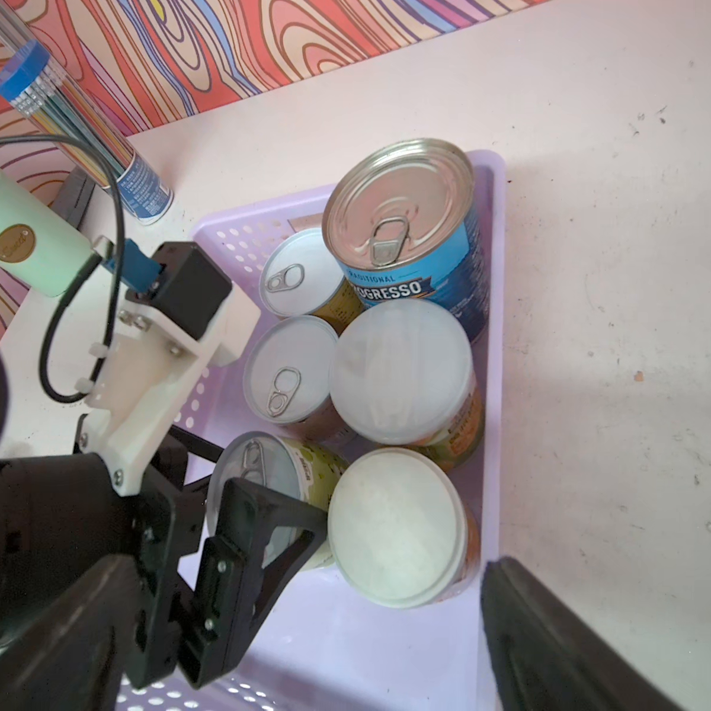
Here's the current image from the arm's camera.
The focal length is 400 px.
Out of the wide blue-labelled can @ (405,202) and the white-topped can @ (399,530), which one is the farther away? The wide blue-labelled can, by depth.
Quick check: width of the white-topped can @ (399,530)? 6.7 cm
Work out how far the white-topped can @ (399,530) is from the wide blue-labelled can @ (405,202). I'd say 16.3 cm.
